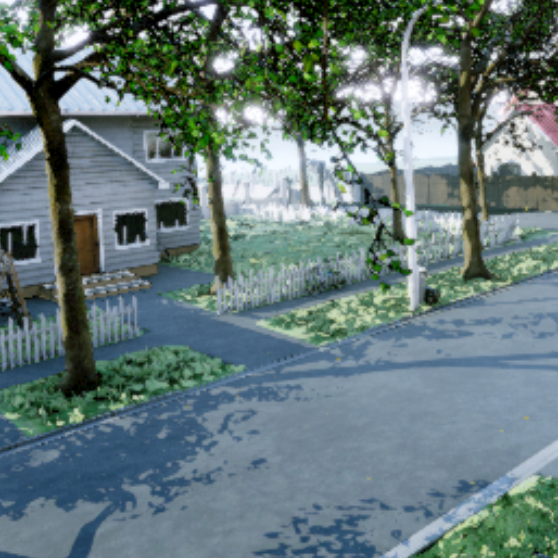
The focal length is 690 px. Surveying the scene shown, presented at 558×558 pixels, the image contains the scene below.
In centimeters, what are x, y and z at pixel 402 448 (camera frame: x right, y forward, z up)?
(205, 1178, -261)

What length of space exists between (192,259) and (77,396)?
15.2 metres

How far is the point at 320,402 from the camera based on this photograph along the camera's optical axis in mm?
13945

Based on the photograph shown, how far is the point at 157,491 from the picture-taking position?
36.3 ft

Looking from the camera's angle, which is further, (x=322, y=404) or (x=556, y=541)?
(x=322, y=404)

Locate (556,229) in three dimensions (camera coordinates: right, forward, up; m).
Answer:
(14.04, 34.08, 2.65)

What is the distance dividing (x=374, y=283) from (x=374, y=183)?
30.1 metres

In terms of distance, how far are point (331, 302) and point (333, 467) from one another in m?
10.1

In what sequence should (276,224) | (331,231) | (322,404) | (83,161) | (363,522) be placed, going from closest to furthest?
1. (363,522)
2. (322,404)
3. (83,161)
4. (331,231)
5. (276,224)

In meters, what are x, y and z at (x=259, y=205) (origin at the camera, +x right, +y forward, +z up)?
(-1.22, 47.86, 5.39)

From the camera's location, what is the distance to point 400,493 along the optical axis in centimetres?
1040

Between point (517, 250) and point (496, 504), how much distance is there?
19998 mm

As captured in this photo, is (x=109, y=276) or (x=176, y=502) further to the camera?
(x=109, y=276)

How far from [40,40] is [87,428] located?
7463 mm

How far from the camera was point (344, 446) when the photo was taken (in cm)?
1202

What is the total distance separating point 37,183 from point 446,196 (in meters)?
30.9

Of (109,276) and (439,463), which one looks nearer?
(439,463)

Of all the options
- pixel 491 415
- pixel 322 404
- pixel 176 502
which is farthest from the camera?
pixel 322 404

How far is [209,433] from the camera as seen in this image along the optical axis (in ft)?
42.6

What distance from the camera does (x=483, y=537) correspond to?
29.7ft

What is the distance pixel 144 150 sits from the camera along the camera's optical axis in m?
29.2

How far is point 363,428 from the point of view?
12619 mm

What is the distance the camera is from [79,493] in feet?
36.8
